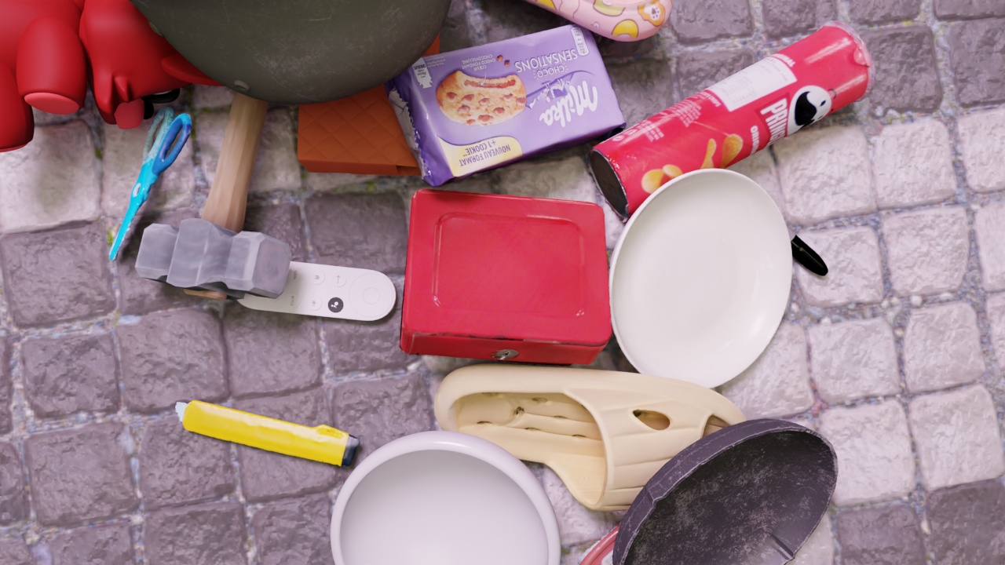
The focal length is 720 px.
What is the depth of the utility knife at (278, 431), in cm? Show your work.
Edge pixels: (176, 411), (355, 450)
Actual size parallel to the image plane: about 15.2 cm
Apparent size = sqrt((355 - 176)^2 + (450 - 411)^2) = 183 px
Depth = focal length * actual size / apparent size = 720 * 15.2 / 183 = 59.8 cm
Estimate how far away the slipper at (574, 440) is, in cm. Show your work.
Edge pixels: (434, 399), (744, 420)
Actual size parallel to the image plane: about 24.3 cm
Apparent size = sqrt((744 - 434)^2 + (420 - 399)^2) = 311 px
Depth = focal length * actual size / apparent size = 720 * 24.3 / 311 = 56.3 cm
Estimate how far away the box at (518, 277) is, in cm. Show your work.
Edge pixels: (405, 276), (608, 276)
Actual size parallel to the image plane: about 16.0 cm
Apparent size = 608 - 405 = 203 px
Depth = focal length * actual size / apparent size = 720 * 16.0 / 203 = 56.7 cm
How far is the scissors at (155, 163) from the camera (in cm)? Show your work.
Edge pixels: (173, 112), (112, 260)
Actual size parallel to the image plane: about 12.8 cm
Apparent size = sqrt((173 - 112)^2 + (260 - 112)^2) = 160 px
Depth = focal length * actual size / apparent size = 720 * 12.8 / 160 = 57.6 cm
